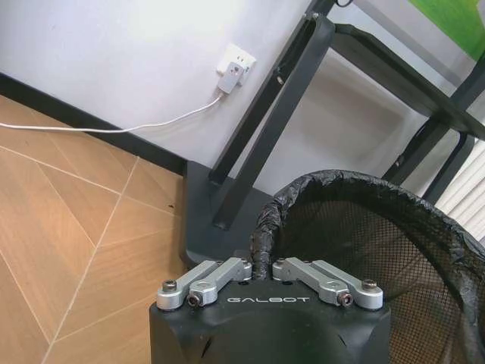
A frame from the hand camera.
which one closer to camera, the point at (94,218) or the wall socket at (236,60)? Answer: point at (94,218)
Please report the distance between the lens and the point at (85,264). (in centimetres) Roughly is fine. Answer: 53
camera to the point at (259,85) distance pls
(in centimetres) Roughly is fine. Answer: 89
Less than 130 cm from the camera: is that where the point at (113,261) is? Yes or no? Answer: Yes
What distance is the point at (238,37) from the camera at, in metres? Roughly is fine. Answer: 0.82
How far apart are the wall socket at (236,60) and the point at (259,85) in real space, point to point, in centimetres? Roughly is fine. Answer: 10
